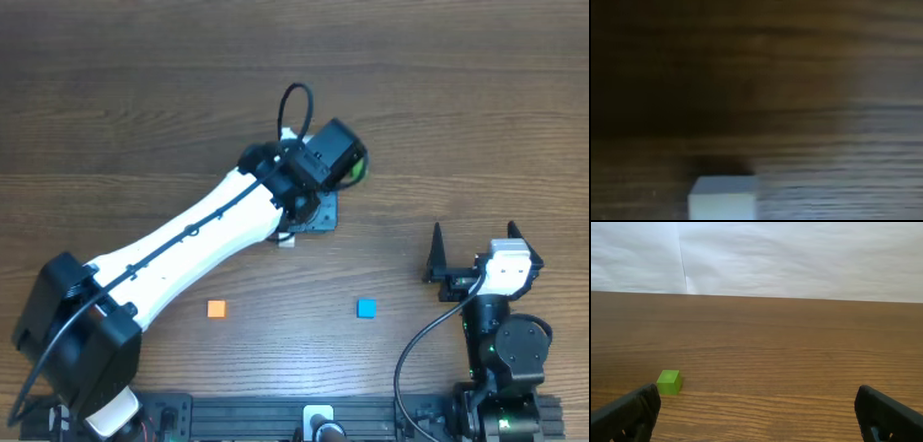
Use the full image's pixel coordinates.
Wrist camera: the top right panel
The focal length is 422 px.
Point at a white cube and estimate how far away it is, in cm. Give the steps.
Location: (722, 215)
Opposite edges: (689, 215), (756, 215)
Apparent size = 756 − 689 = 67 px
True size ≈ 2.6 cm
Depth = focal length × true size ÷ apparent size = 422 × 2.6 ÷ 67 = 16.4 cm
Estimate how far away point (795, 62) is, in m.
0.182
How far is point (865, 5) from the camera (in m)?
0.180
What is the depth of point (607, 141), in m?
0.182
